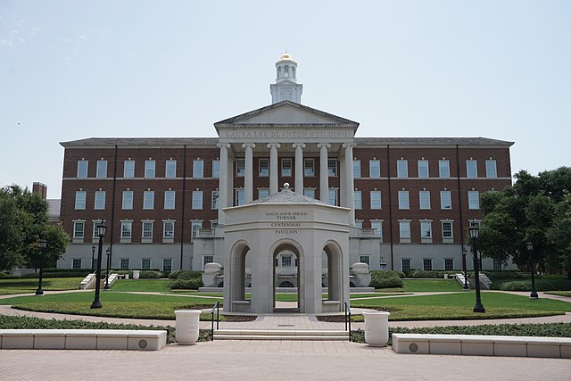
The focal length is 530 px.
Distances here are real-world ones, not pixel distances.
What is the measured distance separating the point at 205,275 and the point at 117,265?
28.0 metres

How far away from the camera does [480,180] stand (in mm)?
72188

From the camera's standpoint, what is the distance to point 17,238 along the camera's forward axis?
48.9 metres

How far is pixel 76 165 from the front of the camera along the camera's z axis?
72750 mm

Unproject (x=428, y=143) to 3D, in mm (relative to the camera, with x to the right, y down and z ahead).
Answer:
(19703, -6506, 72500)

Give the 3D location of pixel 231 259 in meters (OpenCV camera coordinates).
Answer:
(-2.68, 3.41, 26.19)

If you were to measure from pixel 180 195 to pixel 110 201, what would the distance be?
9635 millimetres

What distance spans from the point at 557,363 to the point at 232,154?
56.0 metres

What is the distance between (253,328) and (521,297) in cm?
2384

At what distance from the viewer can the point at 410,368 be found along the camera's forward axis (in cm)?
1266

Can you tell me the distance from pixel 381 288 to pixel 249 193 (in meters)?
22.5

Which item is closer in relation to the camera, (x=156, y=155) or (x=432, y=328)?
(x=432, y=328)

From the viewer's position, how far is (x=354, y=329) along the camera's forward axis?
64.0ft

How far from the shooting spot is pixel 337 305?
25.7 metres

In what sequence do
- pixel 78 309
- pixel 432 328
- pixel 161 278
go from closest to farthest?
pixel 432 328 → pixel 78 309 → pixel 161 278

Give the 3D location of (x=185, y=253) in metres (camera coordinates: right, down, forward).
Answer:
(-13.43, 8.48, 70.50)

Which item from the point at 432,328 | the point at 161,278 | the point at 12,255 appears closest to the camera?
the point at 432,328

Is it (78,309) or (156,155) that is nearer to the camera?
(78,309)

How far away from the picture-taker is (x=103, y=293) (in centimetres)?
4031

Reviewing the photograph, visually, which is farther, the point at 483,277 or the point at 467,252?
the point at 467,252

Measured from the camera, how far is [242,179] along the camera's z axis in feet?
232

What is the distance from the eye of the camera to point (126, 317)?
22641 millimetres

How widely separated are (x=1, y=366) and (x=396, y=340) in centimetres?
1046
